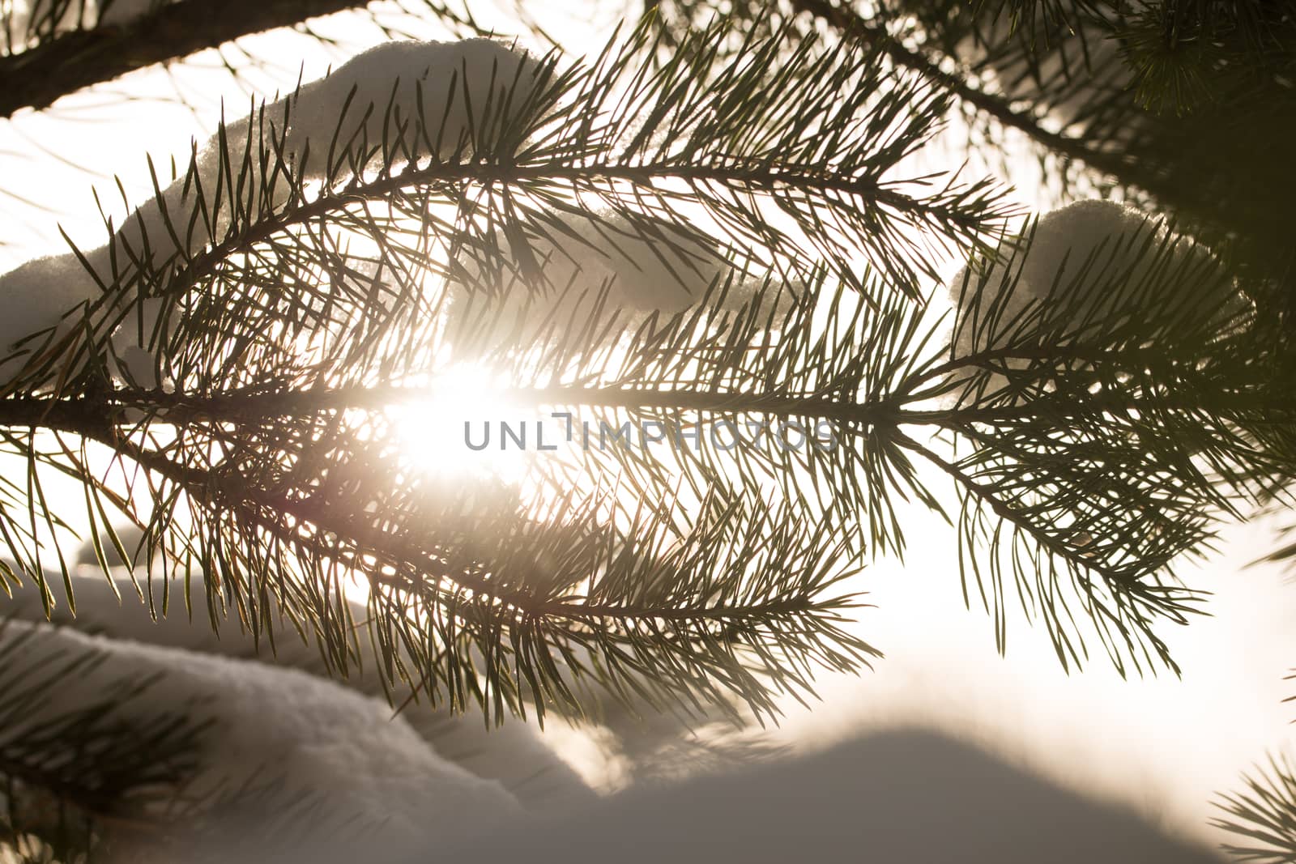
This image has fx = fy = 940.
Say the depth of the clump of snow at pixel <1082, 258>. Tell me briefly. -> The clump of snow at pixel <1082, 258> is at a depth of 369 mm.
